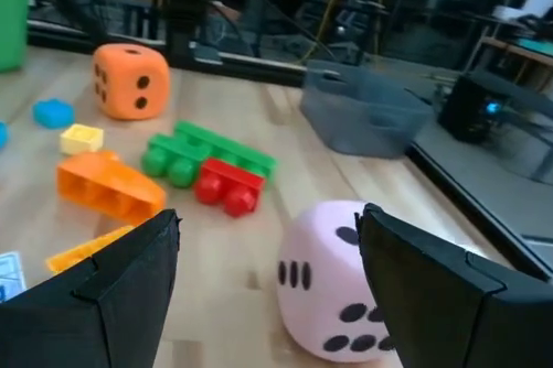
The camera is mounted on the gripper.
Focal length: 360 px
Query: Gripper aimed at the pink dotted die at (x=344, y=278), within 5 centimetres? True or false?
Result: false
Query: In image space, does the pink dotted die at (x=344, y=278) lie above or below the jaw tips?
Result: below
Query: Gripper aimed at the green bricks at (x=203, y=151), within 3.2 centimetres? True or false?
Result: false
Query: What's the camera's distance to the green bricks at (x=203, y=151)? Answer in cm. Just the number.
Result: 37.4
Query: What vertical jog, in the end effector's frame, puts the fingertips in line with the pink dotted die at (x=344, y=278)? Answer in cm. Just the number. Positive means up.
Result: -7.2
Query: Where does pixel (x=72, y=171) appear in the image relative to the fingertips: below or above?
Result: above
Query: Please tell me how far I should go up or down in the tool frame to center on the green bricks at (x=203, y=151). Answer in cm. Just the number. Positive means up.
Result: -6.1
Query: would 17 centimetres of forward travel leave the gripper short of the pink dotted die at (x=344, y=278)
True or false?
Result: false
